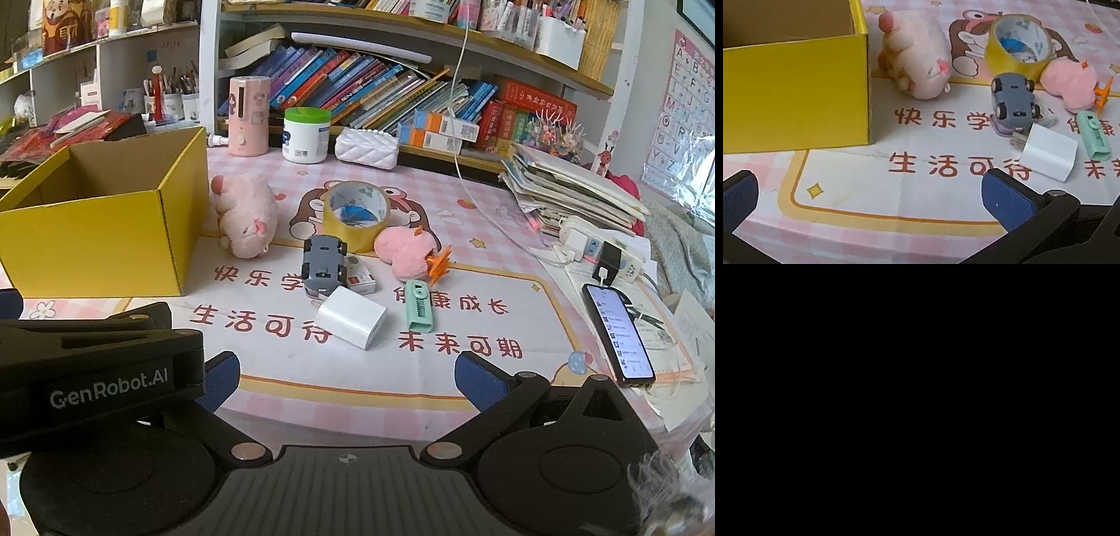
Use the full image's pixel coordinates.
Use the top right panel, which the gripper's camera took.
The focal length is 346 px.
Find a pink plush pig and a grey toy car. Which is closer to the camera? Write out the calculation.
Pink plush pig: at (916, 60), depth ≈ 35.1 cm
Grey toy car: at (1013, 101), depth ≈ 31.4 cm
Comparison: 31.4 < 35.1
Closer to the camera: grey toy car
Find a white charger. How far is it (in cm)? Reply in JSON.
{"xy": [1050, 152], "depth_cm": 27.6}
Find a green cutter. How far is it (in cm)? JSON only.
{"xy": [1094, 133], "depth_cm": 30.8}
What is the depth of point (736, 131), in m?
0.295
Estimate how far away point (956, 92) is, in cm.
38.8
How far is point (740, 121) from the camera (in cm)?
28.8
